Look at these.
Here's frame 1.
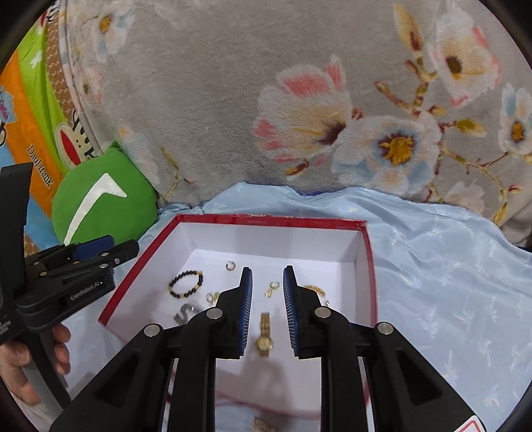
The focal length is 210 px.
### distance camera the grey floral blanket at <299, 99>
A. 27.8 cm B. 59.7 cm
A

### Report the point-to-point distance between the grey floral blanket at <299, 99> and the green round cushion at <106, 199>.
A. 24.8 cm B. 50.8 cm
B

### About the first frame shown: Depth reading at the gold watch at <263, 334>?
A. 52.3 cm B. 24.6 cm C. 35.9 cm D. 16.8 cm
B

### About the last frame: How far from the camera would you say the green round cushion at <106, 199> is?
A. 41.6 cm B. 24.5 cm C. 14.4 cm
A

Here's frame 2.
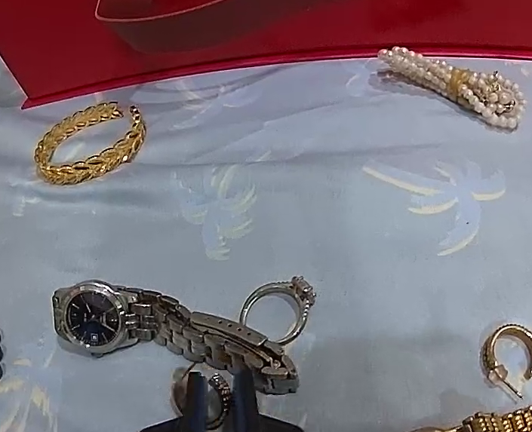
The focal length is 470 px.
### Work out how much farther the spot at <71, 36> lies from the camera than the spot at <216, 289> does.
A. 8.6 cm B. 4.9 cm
A

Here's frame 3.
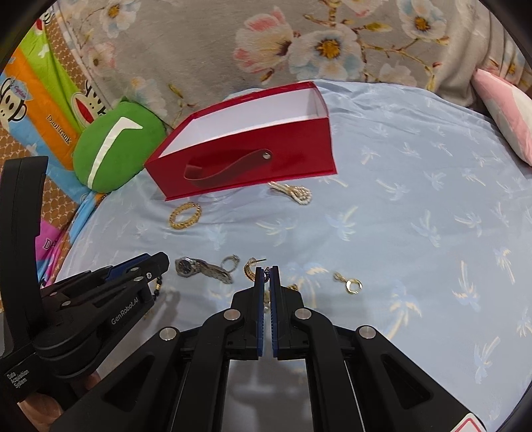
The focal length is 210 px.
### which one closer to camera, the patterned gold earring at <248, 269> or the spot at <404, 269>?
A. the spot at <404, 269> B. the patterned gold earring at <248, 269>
A

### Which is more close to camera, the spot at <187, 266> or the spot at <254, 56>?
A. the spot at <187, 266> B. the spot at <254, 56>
A

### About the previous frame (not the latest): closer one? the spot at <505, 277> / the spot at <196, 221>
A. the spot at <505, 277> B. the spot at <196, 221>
A

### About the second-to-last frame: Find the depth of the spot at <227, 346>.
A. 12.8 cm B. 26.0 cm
A

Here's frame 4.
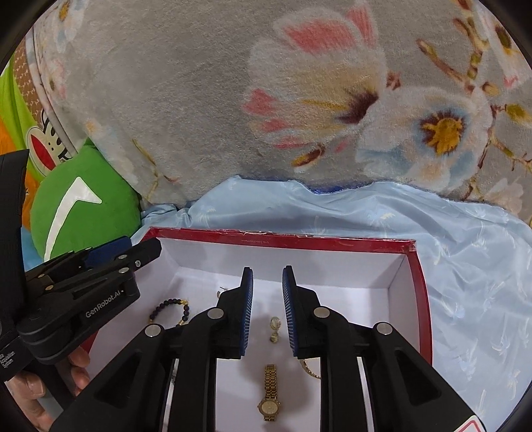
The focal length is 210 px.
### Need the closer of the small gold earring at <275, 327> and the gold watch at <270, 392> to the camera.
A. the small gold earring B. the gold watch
B

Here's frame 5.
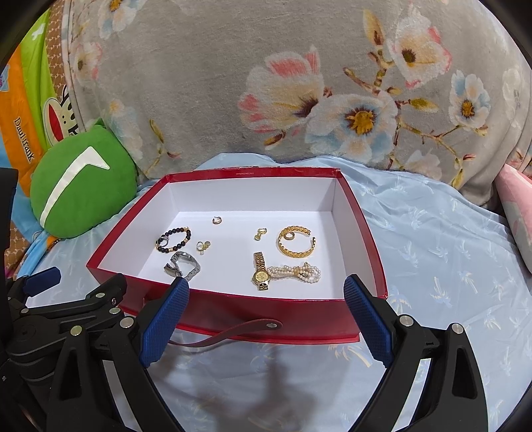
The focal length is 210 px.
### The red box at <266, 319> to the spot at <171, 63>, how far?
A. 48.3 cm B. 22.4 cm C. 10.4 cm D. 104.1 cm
A

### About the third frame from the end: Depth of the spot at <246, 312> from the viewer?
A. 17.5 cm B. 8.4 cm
B

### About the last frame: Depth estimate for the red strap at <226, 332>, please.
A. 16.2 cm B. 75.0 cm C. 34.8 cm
A

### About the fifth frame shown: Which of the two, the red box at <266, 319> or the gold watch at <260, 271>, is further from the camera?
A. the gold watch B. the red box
A

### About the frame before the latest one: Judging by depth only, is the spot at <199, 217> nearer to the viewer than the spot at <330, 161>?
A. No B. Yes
A

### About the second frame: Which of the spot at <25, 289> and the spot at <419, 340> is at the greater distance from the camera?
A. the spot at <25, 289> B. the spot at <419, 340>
A

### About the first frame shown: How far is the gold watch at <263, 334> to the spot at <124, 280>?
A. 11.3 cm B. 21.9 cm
B

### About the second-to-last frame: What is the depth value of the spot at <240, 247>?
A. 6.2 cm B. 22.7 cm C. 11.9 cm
B

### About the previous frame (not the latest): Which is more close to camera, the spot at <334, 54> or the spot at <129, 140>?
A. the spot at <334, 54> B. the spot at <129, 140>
A

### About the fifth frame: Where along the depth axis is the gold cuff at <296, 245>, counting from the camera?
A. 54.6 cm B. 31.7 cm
B

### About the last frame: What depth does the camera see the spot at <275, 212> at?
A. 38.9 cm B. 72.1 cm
A

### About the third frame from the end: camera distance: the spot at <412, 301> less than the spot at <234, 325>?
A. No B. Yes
A

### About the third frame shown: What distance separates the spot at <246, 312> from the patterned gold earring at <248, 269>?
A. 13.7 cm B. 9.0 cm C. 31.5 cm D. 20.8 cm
A

